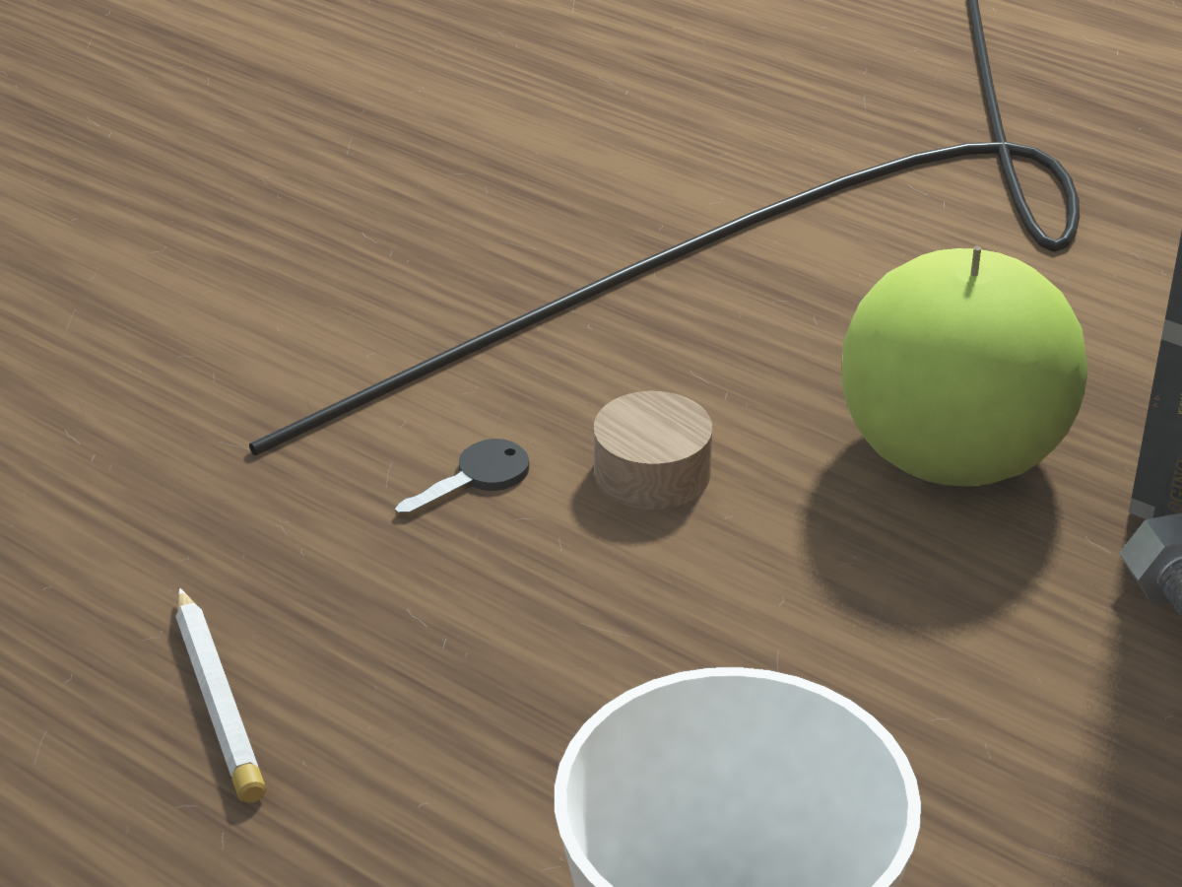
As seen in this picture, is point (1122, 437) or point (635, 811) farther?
point (1122, 437)

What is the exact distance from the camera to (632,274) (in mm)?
847

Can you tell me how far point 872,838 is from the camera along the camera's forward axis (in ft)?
1.81

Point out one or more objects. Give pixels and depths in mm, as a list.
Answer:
- pencil (220, 702): 657 mm
- cylinder (652, 449): 732 mm

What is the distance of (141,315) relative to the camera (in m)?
0.83

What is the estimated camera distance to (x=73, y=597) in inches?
27.81

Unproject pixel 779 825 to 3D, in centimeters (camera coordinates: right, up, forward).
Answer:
(5.0, -10.2, 57.9)

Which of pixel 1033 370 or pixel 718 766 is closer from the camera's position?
pixel 718 766

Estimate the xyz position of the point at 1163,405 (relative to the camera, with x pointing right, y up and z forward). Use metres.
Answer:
(0.186, 0.012, 0.702)

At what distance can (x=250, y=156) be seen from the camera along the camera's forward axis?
0.93 m

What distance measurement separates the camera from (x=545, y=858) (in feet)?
2.03

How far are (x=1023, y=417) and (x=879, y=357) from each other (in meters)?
0.05

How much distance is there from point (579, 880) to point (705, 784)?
0.07 meters

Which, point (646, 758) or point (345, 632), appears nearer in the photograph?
point (646, 758)

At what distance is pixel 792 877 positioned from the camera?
584 mm

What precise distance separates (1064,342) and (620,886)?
25.0 centimetres

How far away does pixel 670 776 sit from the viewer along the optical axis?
1.875 ft

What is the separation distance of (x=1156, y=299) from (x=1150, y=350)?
3.5 centimetres
